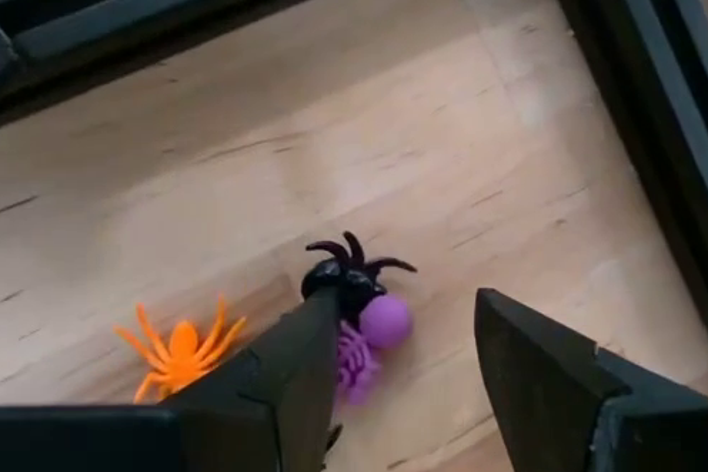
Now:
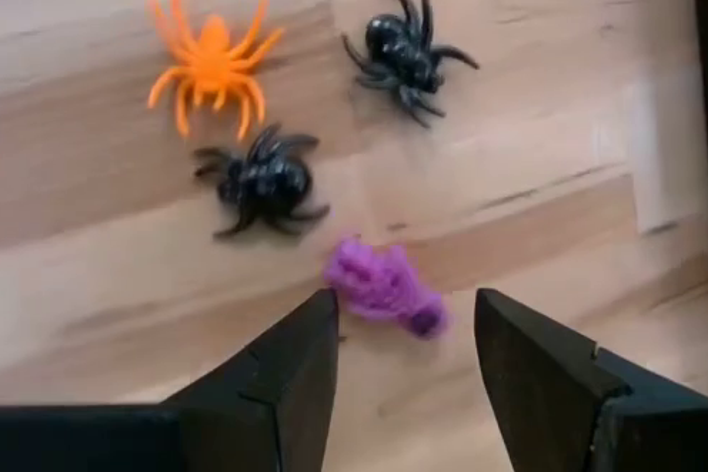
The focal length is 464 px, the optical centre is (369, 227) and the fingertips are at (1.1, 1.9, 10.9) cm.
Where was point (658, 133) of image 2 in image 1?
[637, 303]
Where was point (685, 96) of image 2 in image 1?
[654, 263]
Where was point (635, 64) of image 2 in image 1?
[596, 246]
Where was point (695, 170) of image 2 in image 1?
[686, 328]
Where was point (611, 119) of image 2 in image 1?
[585, 303]
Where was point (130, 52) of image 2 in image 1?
[108, 368]
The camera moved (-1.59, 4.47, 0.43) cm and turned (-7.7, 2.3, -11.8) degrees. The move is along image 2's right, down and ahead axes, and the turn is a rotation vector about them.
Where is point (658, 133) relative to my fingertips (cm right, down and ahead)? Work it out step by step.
Match in image 1: (637, 303)
Lens distortion: small
Corrected for the turn = (637, 303) rotated by (7.7, -2.3, 11.8) degrees = (594, 288)
Disparity in y = 288 - 133 = 155 px
Pixels from centre = 288 - 227 = 61 px
Depth = (focal length × move down - pixels from centre × move ahead) / disparity = (464 × 4.47 - 61 × 0.43) / 155 = (2074.08 - 26.23) / 155 = 2047.85 / 155 = 13.2 cm
Right of the camera = (x - centre x) × depth / focal length = (658 - 369) × 13.2 / 464 = 8.2 cm
Down from the camera = (y - centre y) × depth / focal length = (133 - 227) × 13.2 / 464 = -2.7 cm
Offset = (right, down, depth) - fingertips = (8.2, -2.7, 13.2) - (1.1, 1.9, 10.9) = (7.1, -4.6, 2.3) cm
Is that point where the fingertips would close? no
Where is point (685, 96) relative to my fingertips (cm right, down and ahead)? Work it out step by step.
Match in image 1: (654, 263)
Lens distortion: small
Corrected for the turn = (654, 263) rotated by (7.7, -2.3, 11.8) degrees = (620, 255)
Disparity in y = 255 - 96 = 159 px
Pixels from centre = 255 - 227 = 28 px
Depth = (focal length × move down - pixels from centre × move ahead) / disparity = (464 × 4.47 - 28 × 0.43) / 159 = (2074.08 - 12.04) / 159 = 2062.04 / 159 = 13.0 cm
Right of the camera = (x - centre x) × depth / focal length = (685 - 369) × 13.0 / 464 = 8.9 cm
Down from the camera = (y - centre y) × depth / focal length = (96 - 227) × 13.0 / 464 = -3.7 cm
Offset = (right, down, depth) - fingertips = (8.9, -3.7, 13.0) - (1.1, 1.9, 10.9) = (7.8, -5.6, 2.1) cm
Is that point where the fingertips would close? no
